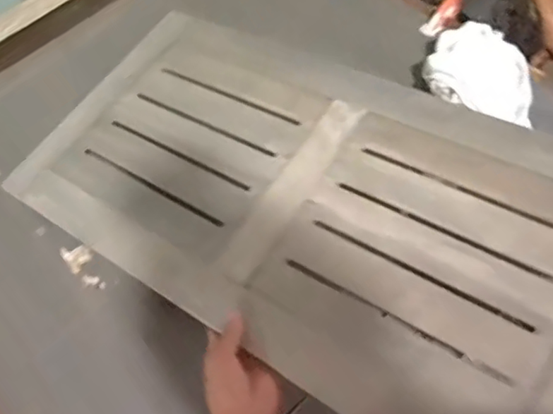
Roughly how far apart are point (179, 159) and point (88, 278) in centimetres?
20.4

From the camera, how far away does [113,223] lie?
28.35 inches

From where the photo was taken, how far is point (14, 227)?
2.656 feet

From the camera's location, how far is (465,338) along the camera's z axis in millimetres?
561

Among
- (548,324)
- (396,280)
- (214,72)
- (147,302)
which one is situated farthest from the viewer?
(214,72)

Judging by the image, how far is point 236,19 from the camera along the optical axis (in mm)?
979

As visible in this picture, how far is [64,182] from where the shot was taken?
761mm

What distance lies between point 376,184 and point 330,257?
11.0 cm

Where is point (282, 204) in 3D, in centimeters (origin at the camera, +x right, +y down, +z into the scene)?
(0.6, -0.3, 68.0)

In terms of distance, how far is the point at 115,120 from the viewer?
2.671 ft

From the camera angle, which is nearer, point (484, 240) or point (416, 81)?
point (484, 240)

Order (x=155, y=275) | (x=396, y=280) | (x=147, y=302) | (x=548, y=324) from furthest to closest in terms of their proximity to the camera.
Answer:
(x=147, y=302) > (x=155, y=275) > (x=396, y=280) > (x=548, y=324)

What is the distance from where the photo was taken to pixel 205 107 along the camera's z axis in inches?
31.16

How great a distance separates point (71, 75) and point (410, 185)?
0.569 meters

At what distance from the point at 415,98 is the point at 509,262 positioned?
24.3cm

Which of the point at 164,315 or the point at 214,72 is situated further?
the point at 214,72

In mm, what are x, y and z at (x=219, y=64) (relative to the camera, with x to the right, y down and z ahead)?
(-86, -212, 829)

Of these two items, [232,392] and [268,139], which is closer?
[232,392]

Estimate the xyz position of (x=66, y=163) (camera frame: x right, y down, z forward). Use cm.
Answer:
(-29.2, -6.1, 77.6)

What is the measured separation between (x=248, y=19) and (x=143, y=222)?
18.25 inches

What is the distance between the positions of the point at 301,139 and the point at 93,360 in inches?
15.21

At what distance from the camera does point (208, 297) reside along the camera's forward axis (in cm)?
64.4

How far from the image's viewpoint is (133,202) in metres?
0.727
